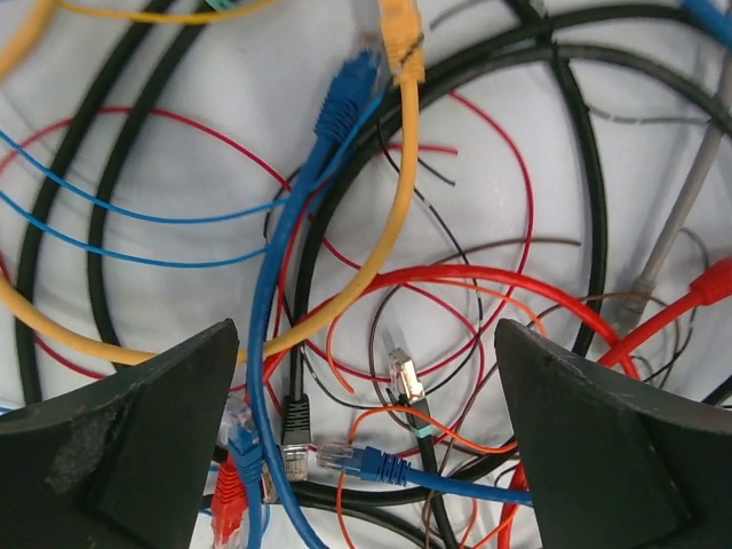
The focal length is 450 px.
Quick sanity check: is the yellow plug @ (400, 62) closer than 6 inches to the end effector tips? yes
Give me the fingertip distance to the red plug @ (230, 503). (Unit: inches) That's about 4.1 inches.
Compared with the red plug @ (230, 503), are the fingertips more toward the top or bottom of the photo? The fingertips are closer to the top edge than the red plug @ (230, 503).
